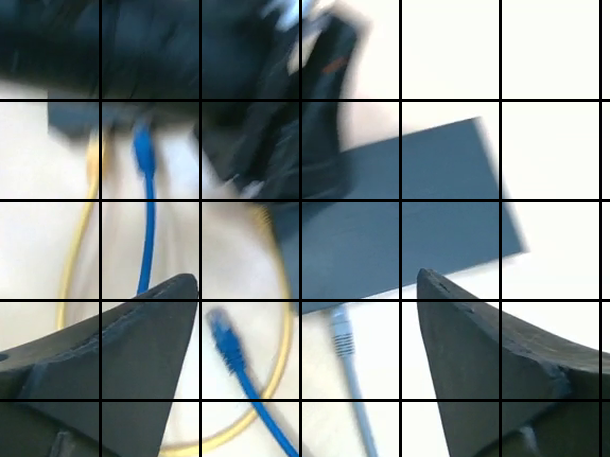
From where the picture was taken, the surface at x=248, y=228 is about 30 cm away.
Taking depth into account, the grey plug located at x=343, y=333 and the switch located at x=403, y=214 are 9 cm apart.
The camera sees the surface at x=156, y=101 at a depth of 17 cm.
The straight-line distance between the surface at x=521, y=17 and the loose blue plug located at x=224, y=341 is 33 cm.
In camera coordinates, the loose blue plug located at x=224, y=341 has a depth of 27 cm.
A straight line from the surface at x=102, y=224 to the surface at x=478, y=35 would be 32 cm long.
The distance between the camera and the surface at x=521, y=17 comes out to 32 cm.
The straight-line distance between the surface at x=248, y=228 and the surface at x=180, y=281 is 16 cm.
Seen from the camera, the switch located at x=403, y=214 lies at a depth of 27 cm.
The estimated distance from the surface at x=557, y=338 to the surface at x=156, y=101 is 16 cm.
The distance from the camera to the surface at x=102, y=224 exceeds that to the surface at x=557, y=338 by 21 cm.
